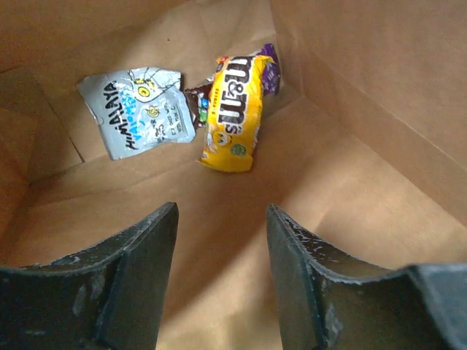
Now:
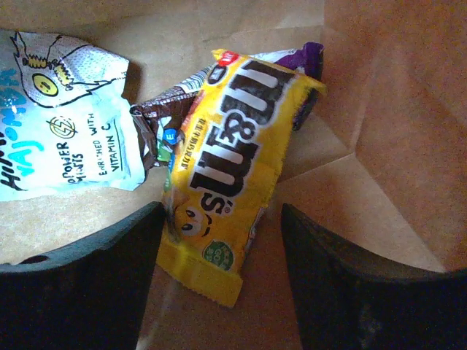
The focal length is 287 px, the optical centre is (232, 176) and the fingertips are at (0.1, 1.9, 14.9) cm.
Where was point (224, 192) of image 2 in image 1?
[236, 122]
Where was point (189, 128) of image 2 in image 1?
[212, 94]
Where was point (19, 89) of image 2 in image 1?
[132, 96]
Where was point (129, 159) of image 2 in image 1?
[186, 124]
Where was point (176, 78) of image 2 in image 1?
[203, 77]
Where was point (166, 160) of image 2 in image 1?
[205, 122]
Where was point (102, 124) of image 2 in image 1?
[171, 107]
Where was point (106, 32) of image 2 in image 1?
[168, 61]
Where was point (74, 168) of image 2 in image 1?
[159, 133]
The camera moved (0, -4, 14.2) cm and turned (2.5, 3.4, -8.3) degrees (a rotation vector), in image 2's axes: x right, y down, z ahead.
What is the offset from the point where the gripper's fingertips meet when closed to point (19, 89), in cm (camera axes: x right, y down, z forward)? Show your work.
Same point in image 1: (132, 96)
Lens distortion: small
With the camera's turn undone = (132, 96) rotated by (-2.5, -3.4, 8.3) degrees = (126, 93)
Shift in x = 126 - 19 = 107 px
Pixels from centre = 126 - 232 = -106 px
Depth = (focal length * move right - pixels from centre * move ahead) / shift = (287 * 0 - (-106) * 14.2) / 107 = (0 - (-1505.2)) / 107 = 1505.2 / 107 = 14.1 cm
Right of the camera: about -10.7 cm
Down from the camera: about -4.4 cm
Offset = (right, down, depth) - fingertips = (-10.7, -4.4, 14.1) - (0.1, 1.9, 14.9) = (-10.8, -6.3, -0.8) cm
Between the fingers? no
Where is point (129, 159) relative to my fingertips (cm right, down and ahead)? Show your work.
Same point in image 1: (186, 124)
Lens distortion: small
With the camera's turn undone = (186, 124) rotated by (-2.5, -3.4, 8.3) degrees = (176, 129)
Shift in x = 176 - 129 = 47 px
Pixels from centre = 176 - 232 = -56 px
Depth = (focal length * move right - pixels from centre * move ahead) / shift = (287 * 0 - (-56) * 14.2) / 47 = (0 - (-795.2)) / 47 = 795.2 / 47 = 16.9 cm
Right of the camera = (x - centre x) * depth / focal length = (129 - 232) * 16.9 / 287 = -6.1 cm
Down from the camera = (y - centre y) * depth / focal length = (159 - 176) * 16.9 / 287 = -1.0 cm
Offset = (right, down, depth) - fingertips = (-6.1, -1.0, 16.9) - (0.1, 1.9, 14.9) = (-6.2, -2.9, 2.0) cm
Between the fingers? no
